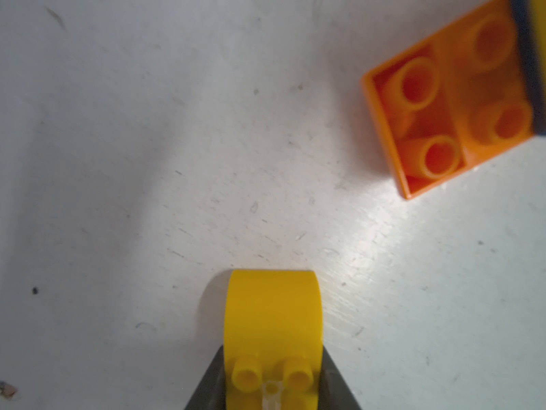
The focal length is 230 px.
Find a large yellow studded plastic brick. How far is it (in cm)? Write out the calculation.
Location: (289, 345)
Opposite edges: (224, 339), (322, 339)
Size in the image = 322 - 224 = 98 px
Real size ≈ 3.2 cm
Depth = focal length * real size / size in the image = 230 * 3.2 / 98 = 7.5 cm
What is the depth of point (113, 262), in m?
0.087
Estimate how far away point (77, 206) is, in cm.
8.2
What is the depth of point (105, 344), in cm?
9.7
